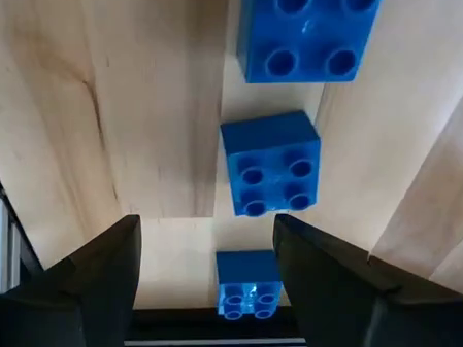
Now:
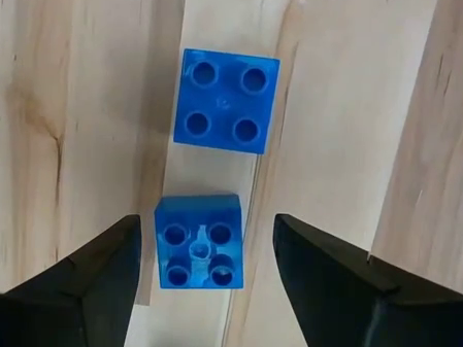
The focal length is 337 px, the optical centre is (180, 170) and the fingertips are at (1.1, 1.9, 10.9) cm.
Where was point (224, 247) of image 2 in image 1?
[303, 178]
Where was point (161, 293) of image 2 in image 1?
[224, 207]
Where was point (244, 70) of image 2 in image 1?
out of view
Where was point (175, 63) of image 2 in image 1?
out of view
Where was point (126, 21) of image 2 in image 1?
out of view
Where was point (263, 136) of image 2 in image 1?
[358, 64]
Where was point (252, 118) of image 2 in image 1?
[351, 48]
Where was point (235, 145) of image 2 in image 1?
[324, 79]
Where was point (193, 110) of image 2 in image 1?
[276, 48]
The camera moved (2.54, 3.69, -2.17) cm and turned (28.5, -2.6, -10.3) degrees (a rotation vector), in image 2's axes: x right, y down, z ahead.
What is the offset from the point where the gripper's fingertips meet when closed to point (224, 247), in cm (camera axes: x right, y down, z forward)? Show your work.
Same point in image 1: (303, 178)
Lens distortion: small
With the camera's turn undone = (303, 178) rotated by (-28.5, 2.6, 10.3) degrees = (323, 395)
Parallax in y = 395 − 247 = 148 px
Pixels from centre = 395 − 170 = 225 px
Depth = (focal length × move down − pixels from centre × move ahead) / parallax = (337 × 3.69 − 225 × (-2.17)) / 148 = (1243.53 − (-488.25)) / 148 = 1731.78 / 148 = 11.7 cm
Right of the camera = (x − centre x) × depth / focal length = (224 − 180) × 11.7 / 337 = 1.5 cm
Down from the camera = (y − centre y) × depth / focal length = (247 − 170) × 11.7 / 337 = 2.7 cm
Offset = (right, down, depth) − fingertips = (1.5, 2.7, 11.7) − (1.1, 1.9, 10.9) = (0.4, 0.8, 0.8) cm
Between the fingers? maybe
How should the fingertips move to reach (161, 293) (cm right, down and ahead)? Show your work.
Same point in image 1: (224, 207)
Lens distortion: small
With the camera's turn undone = (224, 207) rotated by (-28.5, 2.6, 10.3) degrees = (225, 416)
Parallax in y = 416 − 293 = 123 px
Pixels from centre = 416 − 170 = 246 px
Depth = (focal length × move down − pixels from centre × move ahead) / parallax = (337 × 3.69 − 246 × (-2.17)) / 123 = (1243.53 − (-533.82)) / 123 = 1777.35 / 123 = 14.4 cm
Right of the camera = (x − centre x) × depth / focal length = (161 − 180) × 14.4 / 337 = -0.8 cm
Down from the camera = (y − centre y) × depth / focal length = (293 − 170) × 14.4 / 337 = 5.3 cm
Offset = (right, down, depth) − fingertips = (-0.8, 5.3, 14.4) − (1.1, 1.9, 10.9) = (-1.9, 3.4, 3.5) cm
Between the fingers? no
